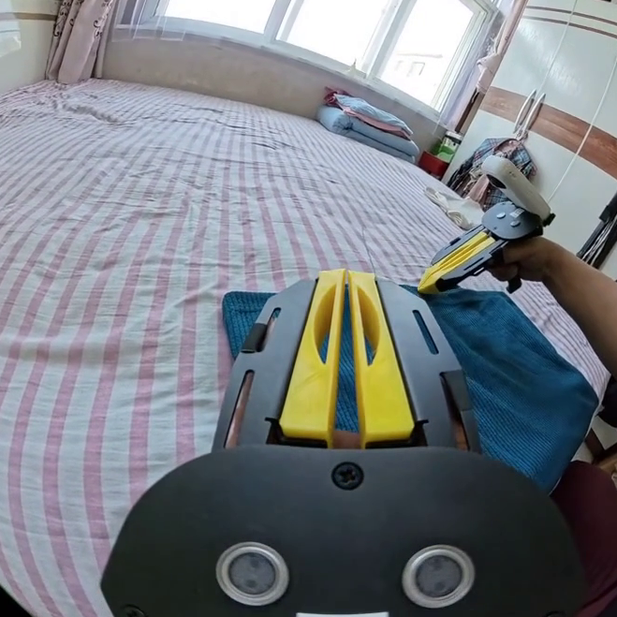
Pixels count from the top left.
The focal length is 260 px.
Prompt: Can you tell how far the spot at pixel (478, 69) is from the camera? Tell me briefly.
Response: The depth of the spot at pixel (478, 69) is 1920mm.

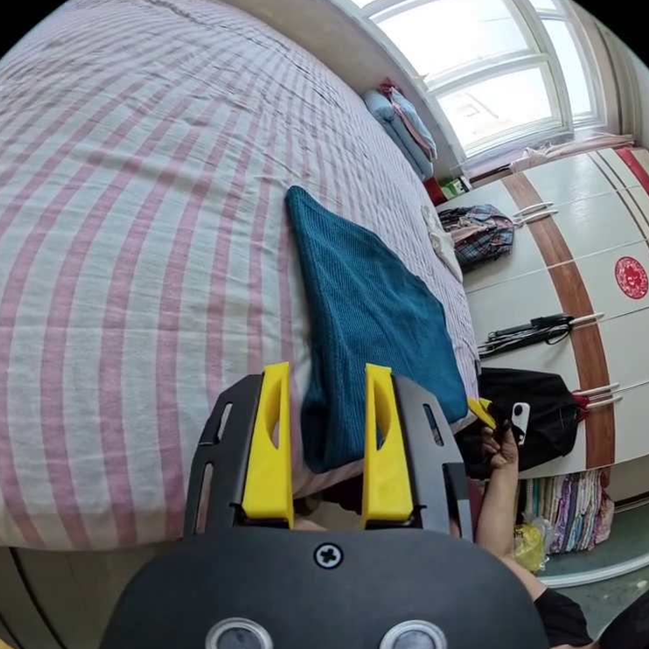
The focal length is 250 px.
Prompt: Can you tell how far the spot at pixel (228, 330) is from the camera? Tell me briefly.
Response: The depth of the spot at pixel (228, 330) is 260mm.

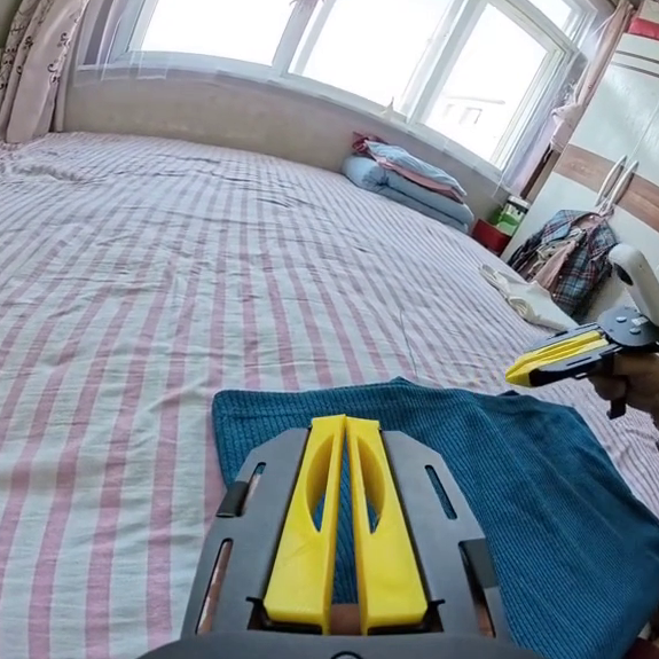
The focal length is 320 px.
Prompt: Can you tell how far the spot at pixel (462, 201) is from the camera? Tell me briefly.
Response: The depth of the spot at pixel (462, 201) is 2190mm.

